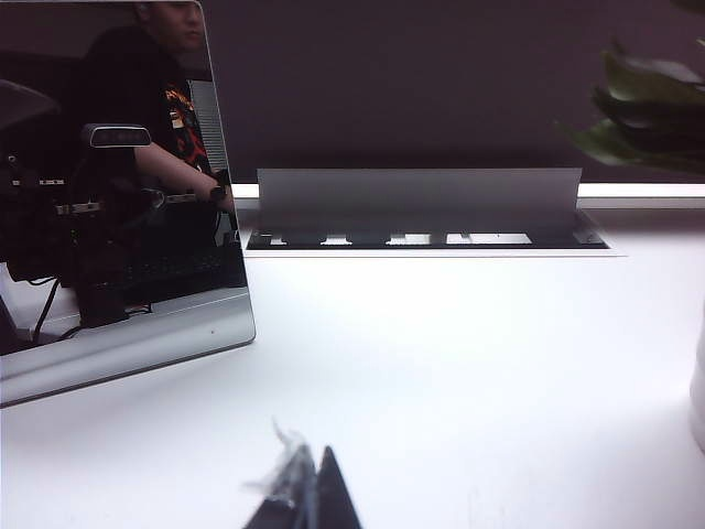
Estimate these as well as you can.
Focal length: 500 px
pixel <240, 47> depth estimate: 21 inches.
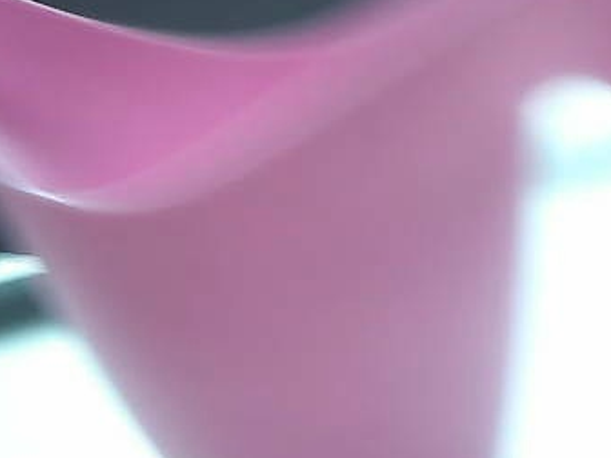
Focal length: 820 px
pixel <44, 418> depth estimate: 18 inches.
